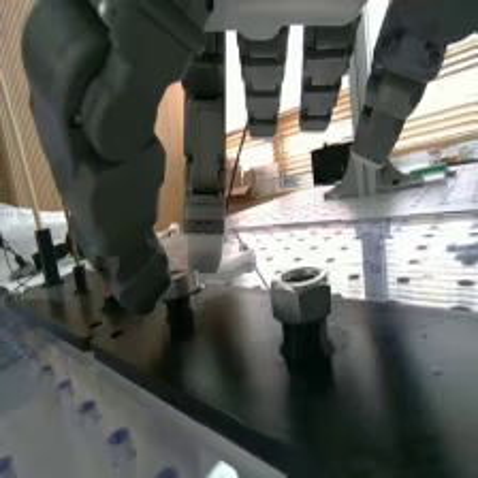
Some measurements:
The real width of the large nut at pixel (301, 295) is roughly 1.8 centimeters.
Measured from the camera, the large nut at pixel (301, 295) is 8.6 centimeters away.
